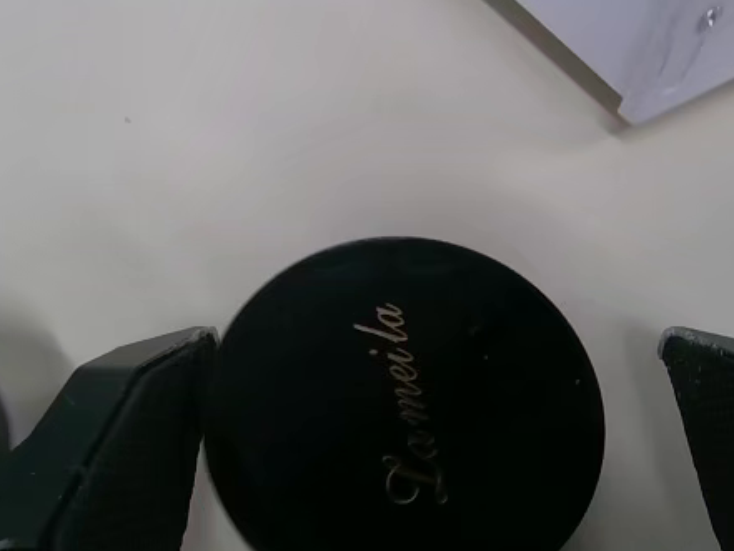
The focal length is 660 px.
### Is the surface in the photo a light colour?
Yes, it's whitish

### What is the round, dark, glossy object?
A round black case, perhaps a compact

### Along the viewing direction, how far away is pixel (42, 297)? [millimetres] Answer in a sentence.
It's about 129 mm away.

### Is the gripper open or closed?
The gripper is open.

